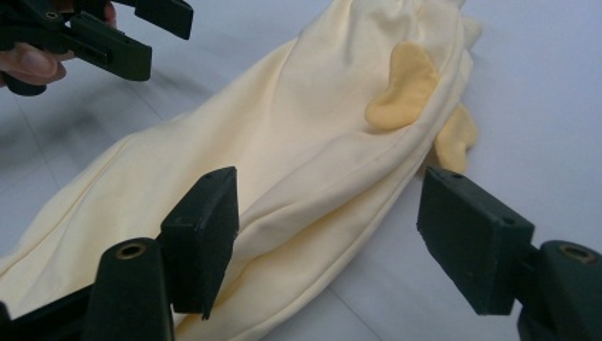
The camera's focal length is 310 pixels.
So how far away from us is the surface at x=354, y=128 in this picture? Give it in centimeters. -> 18 centimeters, roughly.
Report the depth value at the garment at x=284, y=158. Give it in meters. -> 0.19 meters.
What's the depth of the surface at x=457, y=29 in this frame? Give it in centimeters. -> 17 centimeters, roughly.
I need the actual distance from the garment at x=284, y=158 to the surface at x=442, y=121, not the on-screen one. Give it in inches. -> roughly 4 inches
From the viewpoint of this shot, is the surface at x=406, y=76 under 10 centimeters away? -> Nope.
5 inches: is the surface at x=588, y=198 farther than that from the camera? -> Yep.
